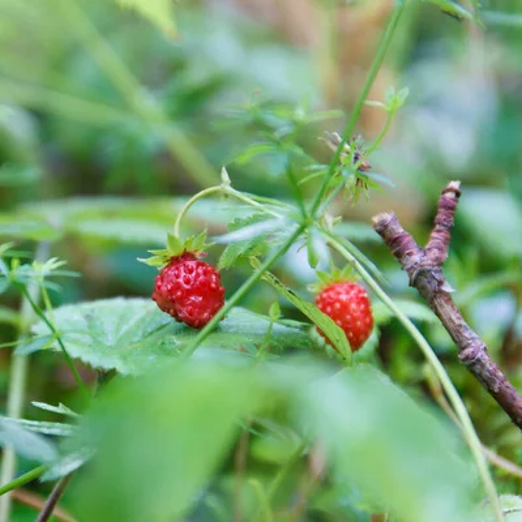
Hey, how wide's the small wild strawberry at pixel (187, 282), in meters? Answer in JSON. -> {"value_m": 0.011}
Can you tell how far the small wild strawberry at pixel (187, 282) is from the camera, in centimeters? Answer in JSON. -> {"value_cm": 18.8}
